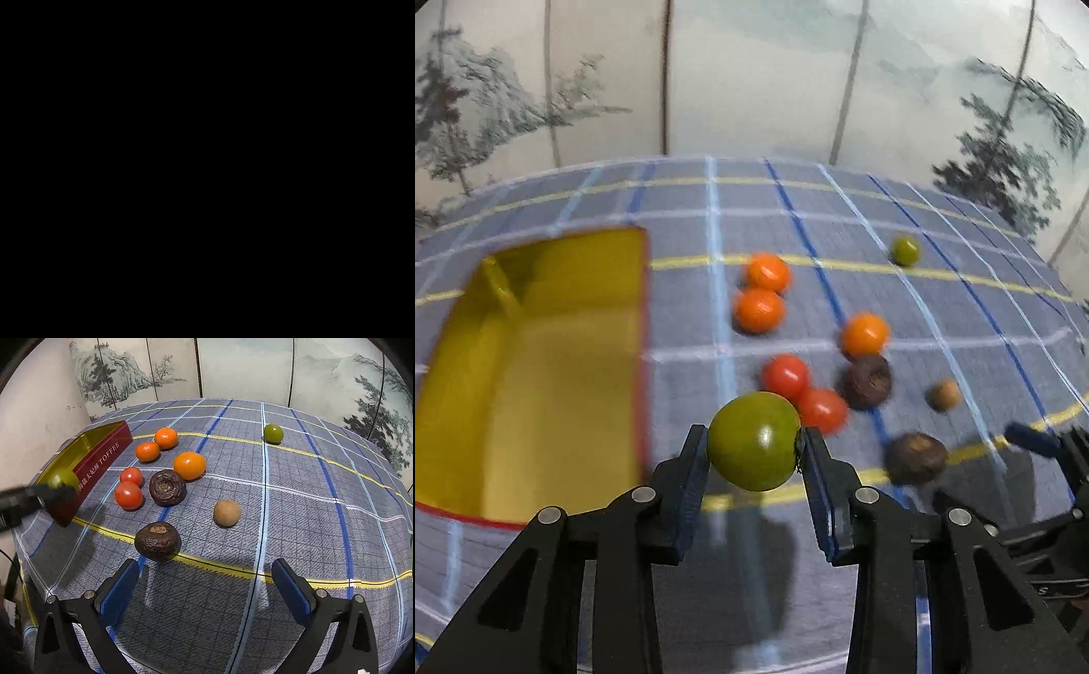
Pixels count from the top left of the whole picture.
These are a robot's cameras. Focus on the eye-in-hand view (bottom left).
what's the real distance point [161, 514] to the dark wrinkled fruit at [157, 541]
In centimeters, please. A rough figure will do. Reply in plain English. Taking depth into account, point [161, 514] and the dark wrinkled fruit at [157, 541] are 5 cm apart.
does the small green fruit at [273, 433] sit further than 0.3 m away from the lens Nope.
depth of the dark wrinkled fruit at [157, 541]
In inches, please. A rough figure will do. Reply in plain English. Relative to the camera, the dark wrinkled fruit at [157, 541] sits at a depth of 5 in.
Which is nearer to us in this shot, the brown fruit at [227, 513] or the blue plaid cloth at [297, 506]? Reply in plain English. Out of the brown fruit at [227, 513] and the blue plaid cloth at [297, 506], closest to the camera is the brown fruit.
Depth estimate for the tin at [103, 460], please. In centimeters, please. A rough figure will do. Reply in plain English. The camera is separated from the tin at [103, 460] by 23 cm.
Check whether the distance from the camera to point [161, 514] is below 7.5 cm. Nope.
